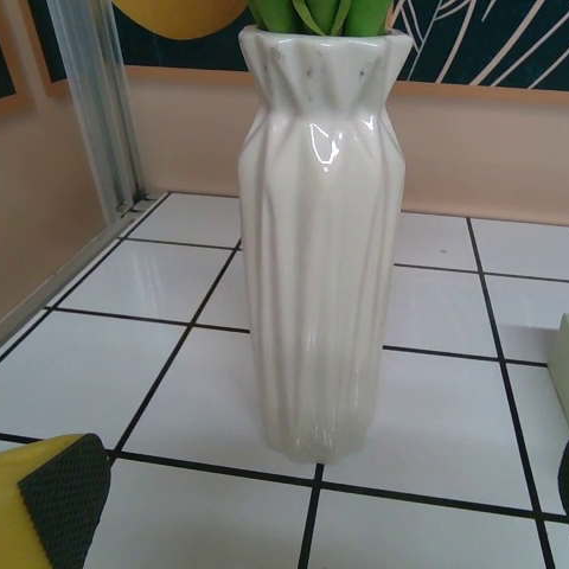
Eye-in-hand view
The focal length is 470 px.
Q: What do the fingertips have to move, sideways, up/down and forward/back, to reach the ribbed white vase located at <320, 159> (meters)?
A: left by 0.004 metres / up by 0.044 metres / forward by 0.075 metres
